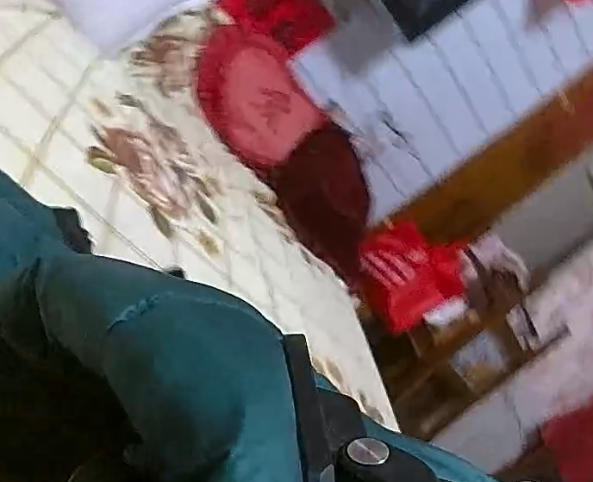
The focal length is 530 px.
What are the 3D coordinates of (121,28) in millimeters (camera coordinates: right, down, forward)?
(-316, -392, 884)

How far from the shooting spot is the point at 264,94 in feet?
4.417

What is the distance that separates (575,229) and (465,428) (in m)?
0.972

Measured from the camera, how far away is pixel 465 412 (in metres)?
1.760

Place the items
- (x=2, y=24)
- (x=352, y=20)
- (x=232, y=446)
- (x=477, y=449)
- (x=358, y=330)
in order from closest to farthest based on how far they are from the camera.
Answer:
(x=232, y=446) < (x=2, y=24) < (x=358, y=330) < (x=352, y=20) < (x=477, y=449)

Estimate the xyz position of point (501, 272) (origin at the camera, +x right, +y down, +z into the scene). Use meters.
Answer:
(0.648, 0.103, 1.595)

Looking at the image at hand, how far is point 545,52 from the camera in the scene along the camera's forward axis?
1560 mm

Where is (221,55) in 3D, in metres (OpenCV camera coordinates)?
(-0.183, -0.467, 1.275)

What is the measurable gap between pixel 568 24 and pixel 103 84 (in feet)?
4.928

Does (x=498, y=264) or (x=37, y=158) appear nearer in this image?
(x=37, y=158)

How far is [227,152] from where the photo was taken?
4.140ft

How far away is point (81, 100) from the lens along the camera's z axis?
0.673 metres

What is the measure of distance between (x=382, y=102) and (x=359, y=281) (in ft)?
1.814

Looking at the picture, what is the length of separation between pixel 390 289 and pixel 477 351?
36.8 centimetres

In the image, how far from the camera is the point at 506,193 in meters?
1.845

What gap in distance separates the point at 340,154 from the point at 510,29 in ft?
2.254

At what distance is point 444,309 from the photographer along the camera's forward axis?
167.0cm

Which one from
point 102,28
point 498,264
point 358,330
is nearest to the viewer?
point 102,28

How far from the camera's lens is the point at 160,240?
2.121ft

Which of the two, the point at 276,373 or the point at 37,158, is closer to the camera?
the point at 276,373

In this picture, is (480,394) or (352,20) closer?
(352,20)

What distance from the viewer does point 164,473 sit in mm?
73

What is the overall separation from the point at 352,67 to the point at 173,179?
0.867 m
